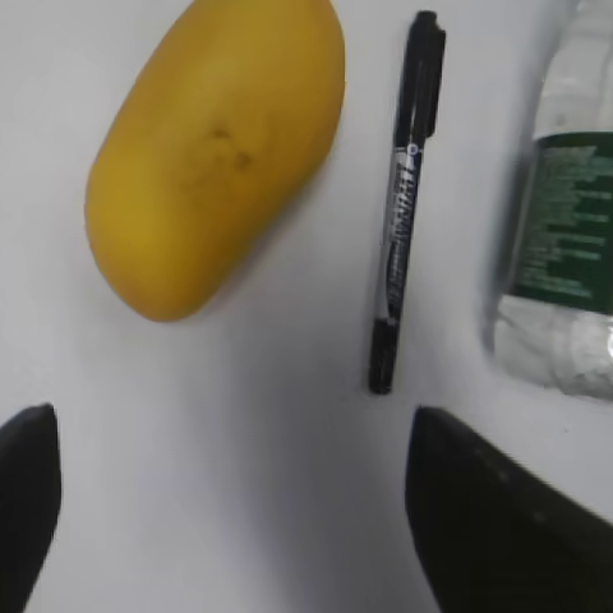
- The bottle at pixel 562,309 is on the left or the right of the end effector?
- Confirmed: right.
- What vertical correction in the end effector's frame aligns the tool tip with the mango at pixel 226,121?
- The gripper should go 51 millimeters up.
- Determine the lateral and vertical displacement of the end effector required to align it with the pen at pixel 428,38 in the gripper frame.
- You'd move 71 millimeters right and 73 millimeters up.
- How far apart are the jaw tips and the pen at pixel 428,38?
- About 173 millimeters from the pen at pixel 428,38.
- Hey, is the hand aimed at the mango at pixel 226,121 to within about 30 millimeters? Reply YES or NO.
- NO.
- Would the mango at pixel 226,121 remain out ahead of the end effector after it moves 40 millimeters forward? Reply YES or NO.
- YES.
